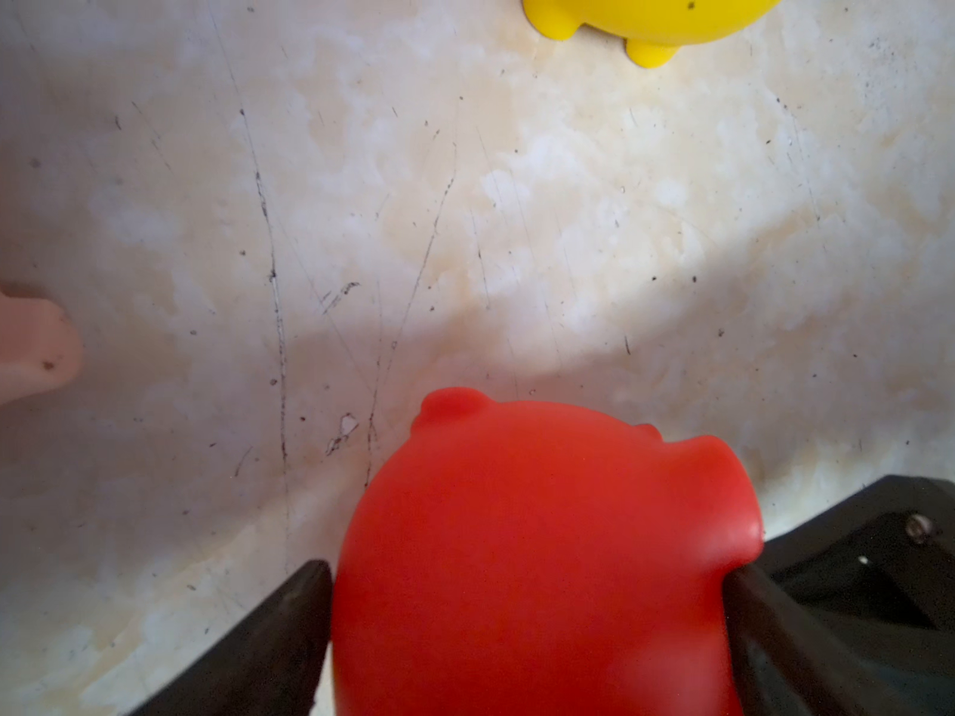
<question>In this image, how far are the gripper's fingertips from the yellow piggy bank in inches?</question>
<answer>About 7.1 inches</answer>
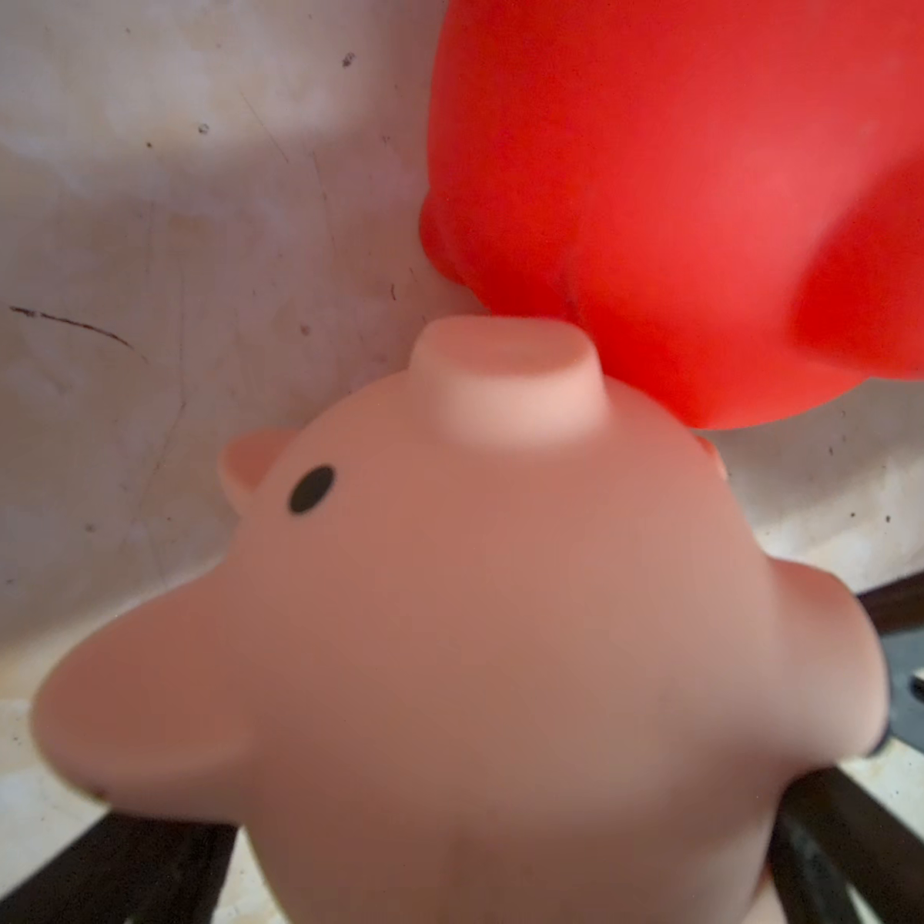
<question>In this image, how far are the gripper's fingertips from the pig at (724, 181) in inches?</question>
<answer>About 3.7 inches</answer>
